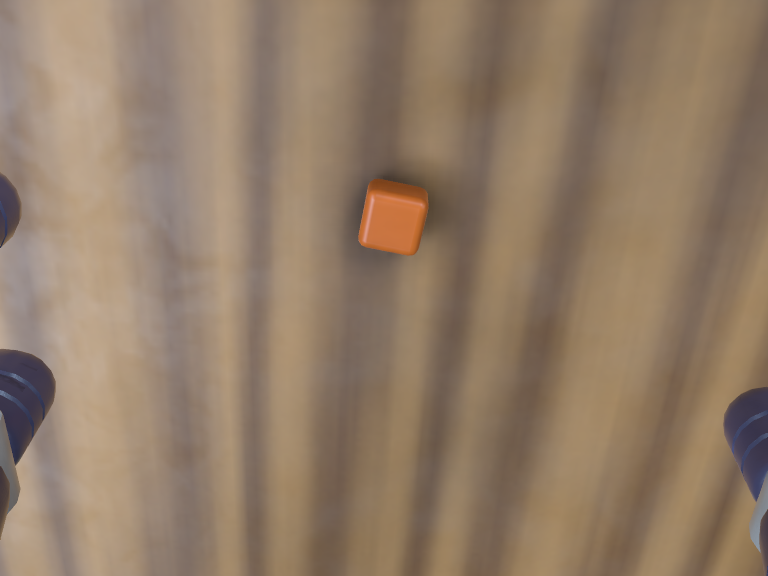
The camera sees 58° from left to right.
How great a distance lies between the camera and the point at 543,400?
0.34 meters

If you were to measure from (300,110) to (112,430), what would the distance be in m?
0.20

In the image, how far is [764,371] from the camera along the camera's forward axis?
0.33m

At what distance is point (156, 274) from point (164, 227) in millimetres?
24

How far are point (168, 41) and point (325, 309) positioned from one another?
0.436 ft

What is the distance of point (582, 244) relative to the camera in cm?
30.6

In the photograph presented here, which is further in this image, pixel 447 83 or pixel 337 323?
pixel 337 323

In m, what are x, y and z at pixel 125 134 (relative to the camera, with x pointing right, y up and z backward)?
(-0.110, 0.065, -0.292)

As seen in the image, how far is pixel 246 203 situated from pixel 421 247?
0.08 metres

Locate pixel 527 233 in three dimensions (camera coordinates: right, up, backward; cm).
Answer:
(6.4, 2.4, -30.5)

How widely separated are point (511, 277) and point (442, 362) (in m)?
0.06

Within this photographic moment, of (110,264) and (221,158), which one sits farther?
(110,264)

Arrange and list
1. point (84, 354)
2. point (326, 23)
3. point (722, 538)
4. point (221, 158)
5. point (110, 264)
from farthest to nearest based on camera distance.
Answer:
point (722, 538) > point (84, 354) > point (110, 264) > point (221, 158) > point (326, 23)

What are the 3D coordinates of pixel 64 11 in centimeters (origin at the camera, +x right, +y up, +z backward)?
(-12.6, 10.9, -27.2)

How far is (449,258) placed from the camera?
31.1 centimetres

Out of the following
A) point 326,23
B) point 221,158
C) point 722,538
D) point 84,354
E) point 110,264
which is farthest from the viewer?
point 722,538

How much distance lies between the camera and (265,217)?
0.31 meters

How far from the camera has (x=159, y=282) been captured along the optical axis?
321mm

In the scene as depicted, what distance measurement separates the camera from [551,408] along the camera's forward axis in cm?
34.3

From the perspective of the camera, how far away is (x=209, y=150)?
29.4 centimetres

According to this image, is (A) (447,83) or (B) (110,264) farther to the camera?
(B) (110,264)

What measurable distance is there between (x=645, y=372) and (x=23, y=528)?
0.35 m

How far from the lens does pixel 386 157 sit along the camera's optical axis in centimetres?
29.2
